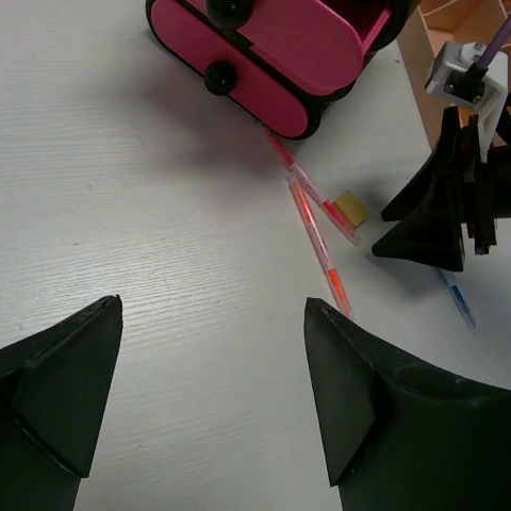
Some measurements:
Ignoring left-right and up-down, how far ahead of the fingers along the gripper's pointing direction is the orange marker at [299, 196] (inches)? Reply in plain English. The axial distance from the jaws to the orange marker at [299, 196] is 8.7 inches.
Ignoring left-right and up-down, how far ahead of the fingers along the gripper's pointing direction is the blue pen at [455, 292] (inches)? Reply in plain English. The axial distance from the jaws to the blue pen at [455, 292] is 6.4 inches.
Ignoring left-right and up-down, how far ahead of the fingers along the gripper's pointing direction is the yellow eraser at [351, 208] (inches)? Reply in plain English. The axial distance from the jaws to the yellow eraser at [351, 208] is 8.6 inches.
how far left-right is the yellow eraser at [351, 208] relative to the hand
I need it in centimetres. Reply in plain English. The side-to-side move that centers the gripper on the yellow eraser at [351, 208] is 12.7 centimetres to the right.
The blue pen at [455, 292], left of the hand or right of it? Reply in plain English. Aligning the TCP with the blue pen at [455, 292] requires a shift to the right.
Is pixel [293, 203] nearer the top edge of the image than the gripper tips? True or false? True.
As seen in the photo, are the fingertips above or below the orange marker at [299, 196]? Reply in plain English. The fingertips appear below the orange marker at [299, 196] in the photo.
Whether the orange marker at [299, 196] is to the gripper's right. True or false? true
